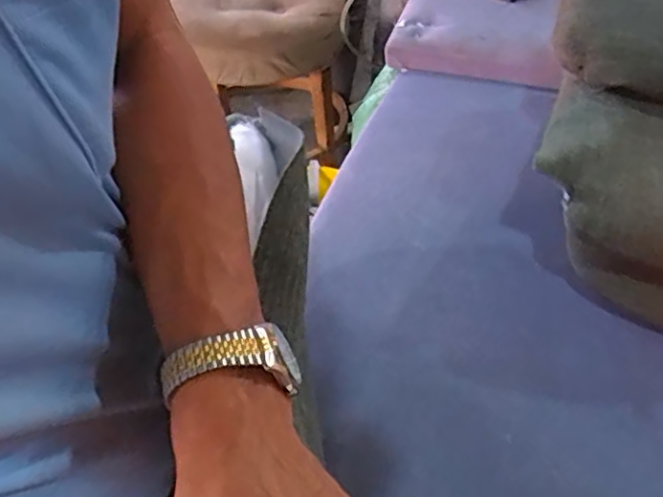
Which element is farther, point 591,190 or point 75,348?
point 591,190

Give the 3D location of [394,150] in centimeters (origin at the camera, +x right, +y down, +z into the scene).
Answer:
(9.0, -13.6, 82.3)

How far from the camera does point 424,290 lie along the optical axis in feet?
2.075

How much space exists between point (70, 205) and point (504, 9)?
0.890 m

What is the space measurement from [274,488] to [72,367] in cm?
11.4

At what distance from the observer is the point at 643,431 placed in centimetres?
50.8

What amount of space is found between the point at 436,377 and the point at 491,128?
414 mm

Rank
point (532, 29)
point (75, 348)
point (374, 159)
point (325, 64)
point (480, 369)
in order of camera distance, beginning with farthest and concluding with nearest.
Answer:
point (325, 64), point (532, 29), point (374, 159), point (480, 369), point (75, 348)

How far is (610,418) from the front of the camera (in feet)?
1.705

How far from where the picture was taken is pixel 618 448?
1.641 feet

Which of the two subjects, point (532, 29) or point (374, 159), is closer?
point (374, 159)

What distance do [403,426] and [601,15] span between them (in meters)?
0.523

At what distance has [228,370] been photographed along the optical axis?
285 mm

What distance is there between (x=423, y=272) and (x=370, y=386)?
14.6 centimetres

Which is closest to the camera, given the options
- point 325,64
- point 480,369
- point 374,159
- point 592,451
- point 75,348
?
point 75,348

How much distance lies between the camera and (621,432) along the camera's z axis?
0.510m

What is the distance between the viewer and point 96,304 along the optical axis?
1.035 feet

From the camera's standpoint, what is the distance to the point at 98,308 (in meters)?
0.318

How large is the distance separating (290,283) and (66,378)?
0.445 feet

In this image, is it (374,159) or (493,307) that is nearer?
(493,307)

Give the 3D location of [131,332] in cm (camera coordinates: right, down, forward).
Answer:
(-10.5, 4.4, 34.1)

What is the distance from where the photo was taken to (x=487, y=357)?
0.571m

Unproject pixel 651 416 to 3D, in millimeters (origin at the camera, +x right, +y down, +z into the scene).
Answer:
(289, 151, 516)
